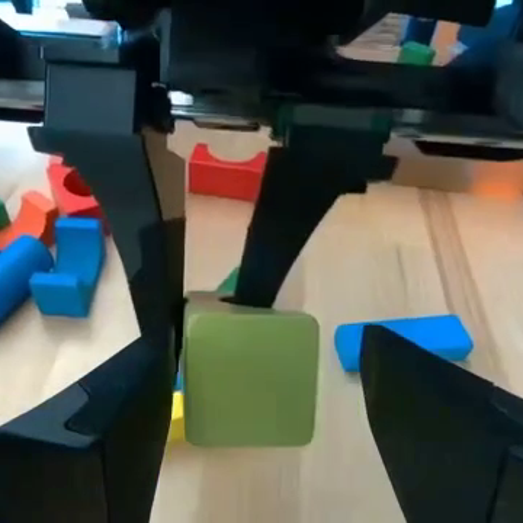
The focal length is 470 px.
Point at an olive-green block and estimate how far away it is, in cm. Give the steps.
Position in the image: (250, 381)
Edge pixels: (250, 308), (250, 446)
Span in pixels = 446 - 308 = 138 px
Actual span: about 3.5 cm
Depth = focal length * actual span / span in pixels = 470 * 3.5 / 138 = 11.9 cm
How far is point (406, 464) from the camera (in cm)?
8.2
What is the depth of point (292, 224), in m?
0.12
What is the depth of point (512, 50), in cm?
9.6
